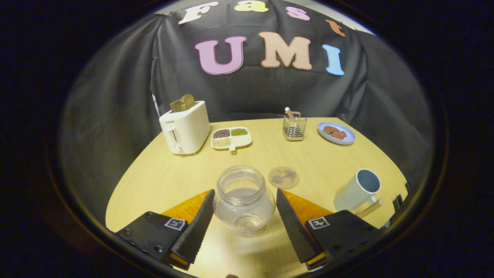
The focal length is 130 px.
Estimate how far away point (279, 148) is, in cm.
41.4
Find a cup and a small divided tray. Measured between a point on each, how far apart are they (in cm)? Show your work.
Cup: pixel (349, 198), depth ≈ 16.6 cm
Small divided tray: pixel (232, 138), depth ≈ 44.4 cm
Gap across the image ≈ 29.2 cm
Depth gap = 44.4 − 16.6 = 27.8 cm
Distance = √(gap across the image² + depth gap²) = √(29.2² + 27.8²) = 40.3 cm
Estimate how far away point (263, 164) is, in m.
0.345
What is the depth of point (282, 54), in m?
0.533
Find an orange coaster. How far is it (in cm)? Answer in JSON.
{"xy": [283, 176], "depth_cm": 30.2}
